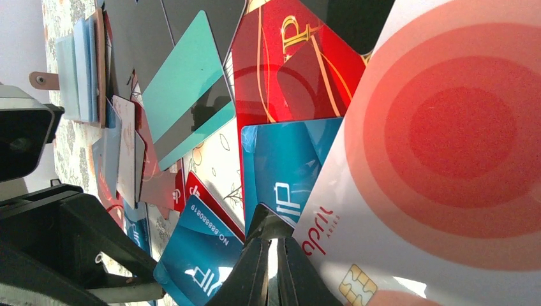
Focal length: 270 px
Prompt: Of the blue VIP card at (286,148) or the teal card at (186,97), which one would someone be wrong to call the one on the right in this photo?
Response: the teal card

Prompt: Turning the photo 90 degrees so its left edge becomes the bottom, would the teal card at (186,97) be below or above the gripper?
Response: below

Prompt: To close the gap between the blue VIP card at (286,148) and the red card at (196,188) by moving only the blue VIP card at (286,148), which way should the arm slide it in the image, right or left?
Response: left

